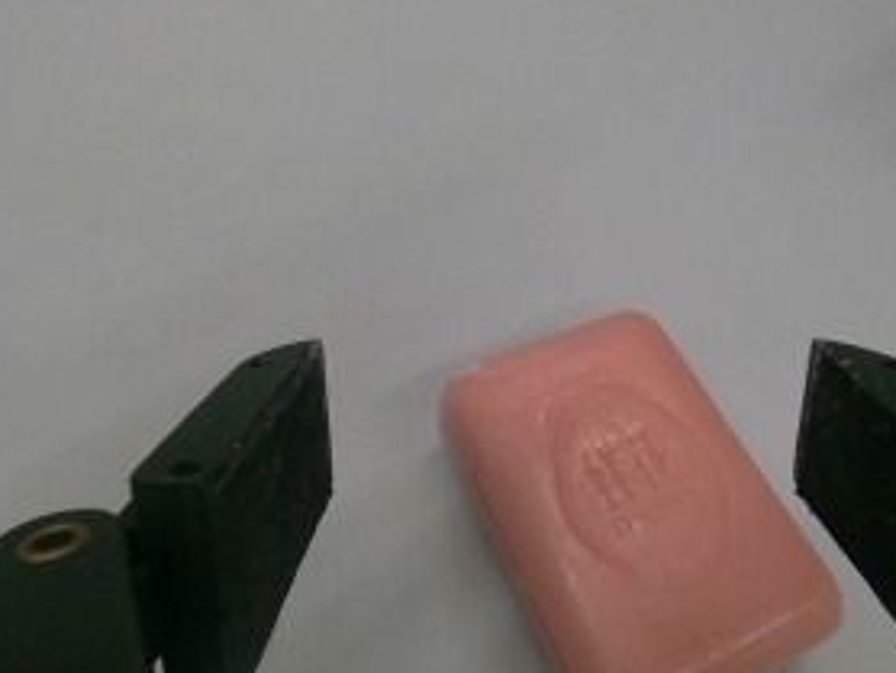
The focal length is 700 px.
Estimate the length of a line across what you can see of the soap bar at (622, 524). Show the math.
Real size ≈ 5.2 cm
Endpoints: (512, 577), (751, 464)
Size in the image = √((751 − 512)² + (577 − 464)²) = 264 px
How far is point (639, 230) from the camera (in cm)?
20.6
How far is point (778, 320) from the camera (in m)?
0.192
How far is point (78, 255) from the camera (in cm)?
18.7
